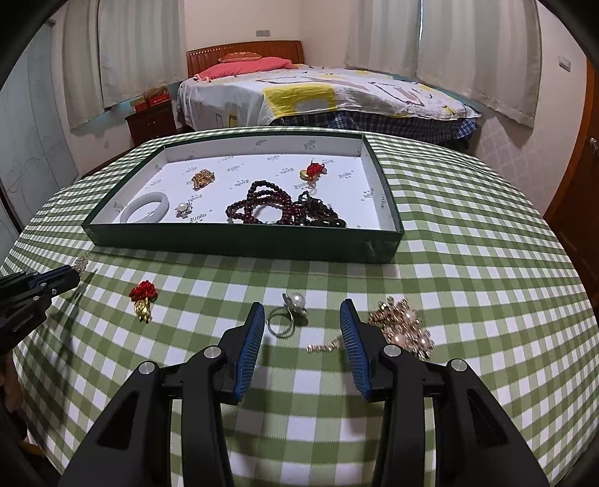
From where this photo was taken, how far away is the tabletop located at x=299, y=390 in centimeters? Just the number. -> 11.5
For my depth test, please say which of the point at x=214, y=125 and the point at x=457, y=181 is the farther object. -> point at x=214, y=125
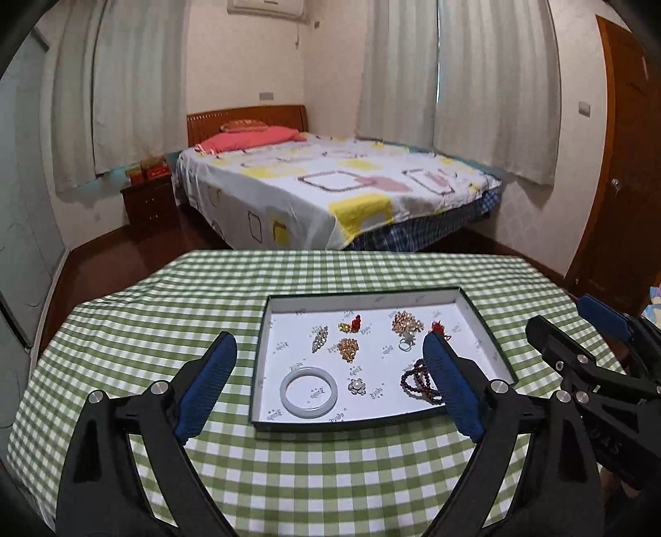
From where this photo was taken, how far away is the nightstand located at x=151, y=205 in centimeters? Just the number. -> 167.0
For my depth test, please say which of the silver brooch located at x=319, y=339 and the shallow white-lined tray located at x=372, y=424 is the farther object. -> silver brooch
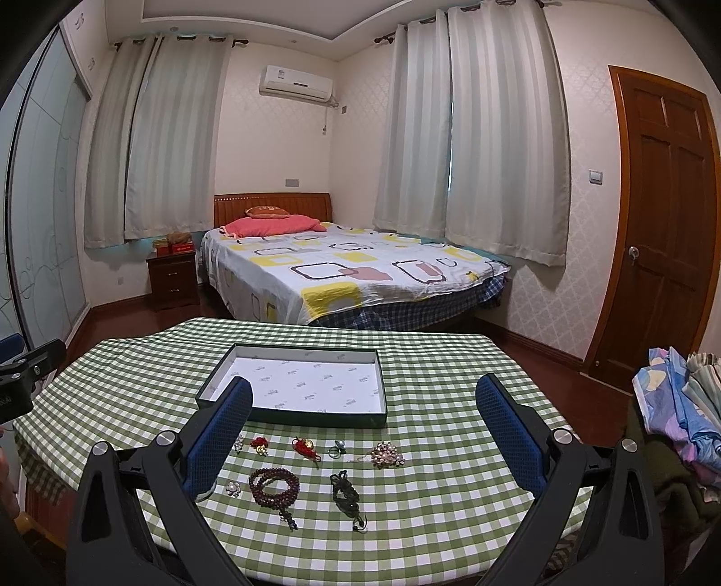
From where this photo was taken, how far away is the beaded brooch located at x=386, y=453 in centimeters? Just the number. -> 35.9
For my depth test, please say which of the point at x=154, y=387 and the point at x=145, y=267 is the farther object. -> point at x=145, y=267
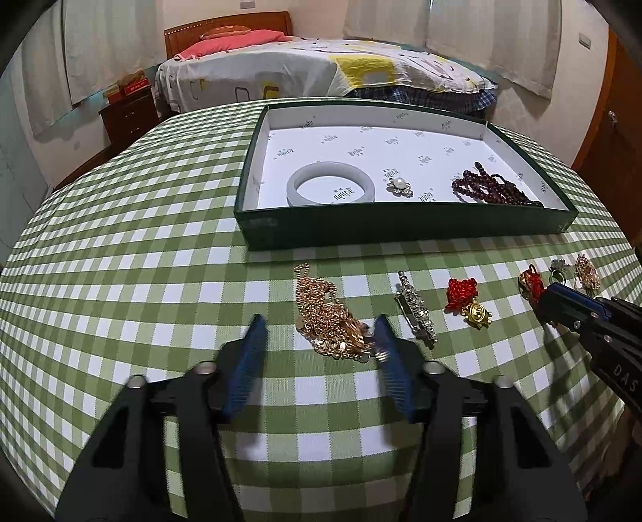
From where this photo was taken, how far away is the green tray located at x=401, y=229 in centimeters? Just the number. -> 15.5
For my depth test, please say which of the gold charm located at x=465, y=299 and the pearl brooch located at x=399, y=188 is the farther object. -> pearl brooch
